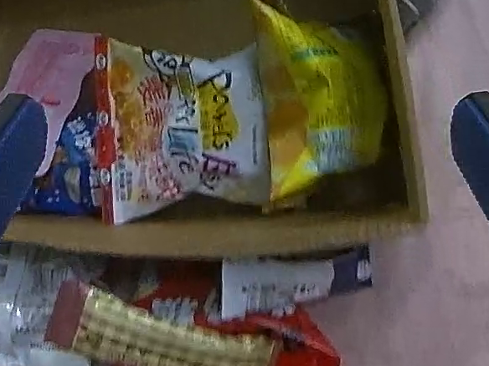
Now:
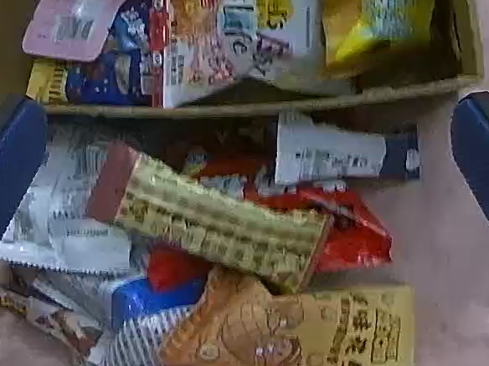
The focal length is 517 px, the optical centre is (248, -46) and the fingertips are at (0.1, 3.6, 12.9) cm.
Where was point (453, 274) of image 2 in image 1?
out of view
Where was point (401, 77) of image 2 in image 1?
[349, 196]
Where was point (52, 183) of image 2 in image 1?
[13, 295]
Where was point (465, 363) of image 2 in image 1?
out of view
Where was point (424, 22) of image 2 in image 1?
[371, 146]
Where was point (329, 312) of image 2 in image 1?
out of view
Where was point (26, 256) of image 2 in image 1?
out of view
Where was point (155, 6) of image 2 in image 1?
[100, 122]
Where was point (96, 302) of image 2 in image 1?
out of view
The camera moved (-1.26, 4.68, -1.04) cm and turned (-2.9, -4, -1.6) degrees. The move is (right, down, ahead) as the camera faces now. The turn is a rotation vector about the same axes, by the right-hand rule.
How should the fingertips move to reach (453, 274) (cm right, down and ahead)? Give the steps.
In image 1: out of view, so can't triangulate
Depth ≈ 18.6 cm
Right of the camera ≈ 9.2 cm
Down from the camera ≈ 14.4 cm
From the fingertips = (right, down, depth) - fingertips = (9.2, 14.4, 18.6) - (0.1, 3.6, 12.9) = (9.1, 10.8, 5.7) cm
Between the fingers? no
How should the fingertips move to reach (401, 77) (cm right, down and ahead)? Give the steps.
In image 1: (349, 196)
Lens distortion: too large to triangulate
Depth ≈ 24.5 cm
Right of the camera ≈ 7.7 cm
Down from the camera ≈ 6.2 cm
From the fingertips = (right, down, depth) - fingertips = (7.7, 6.2, 24.5) - (0.1, 3.6, 12.9) = (7.6, 2.6, 11.6) cm
Between the fingers? no
